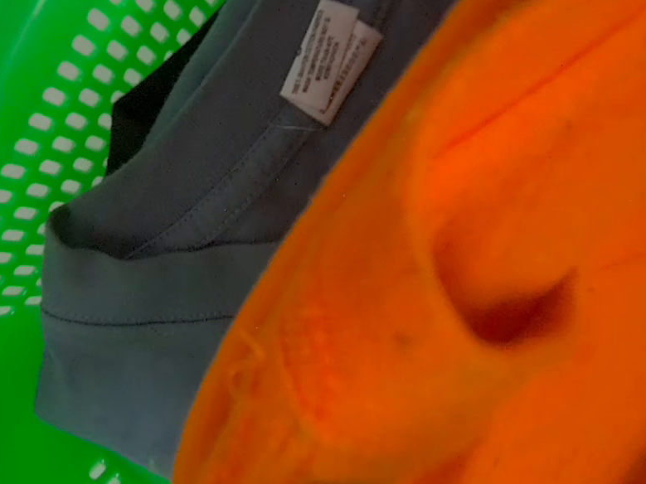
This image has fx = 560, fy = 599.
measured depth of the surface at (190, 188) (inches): 6
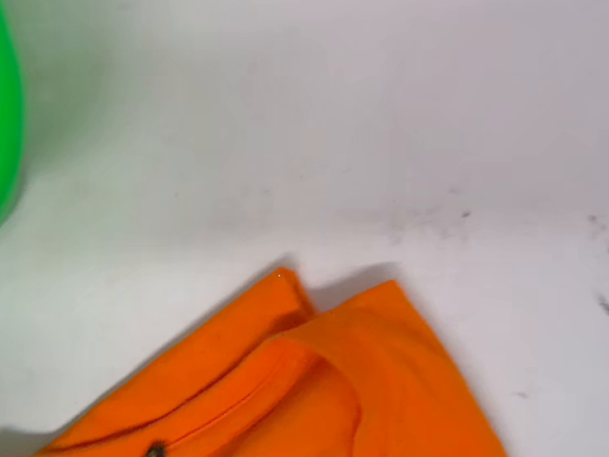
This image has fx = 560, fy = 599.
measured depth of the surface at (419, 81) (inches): 12
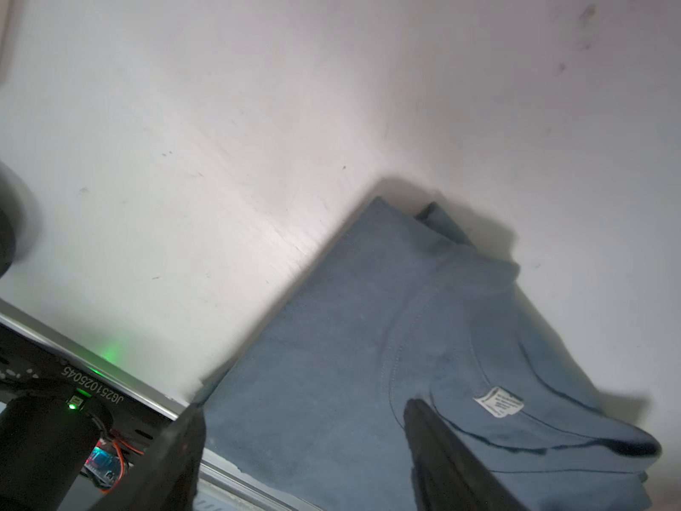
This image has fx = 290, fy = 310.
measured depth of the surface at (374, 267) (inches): 5
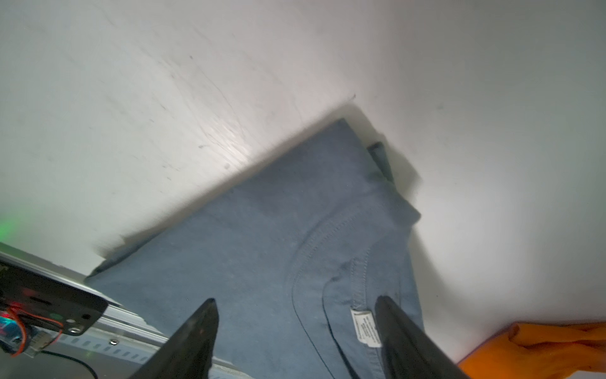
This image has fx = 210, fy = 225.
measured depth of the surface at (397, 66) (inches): 4
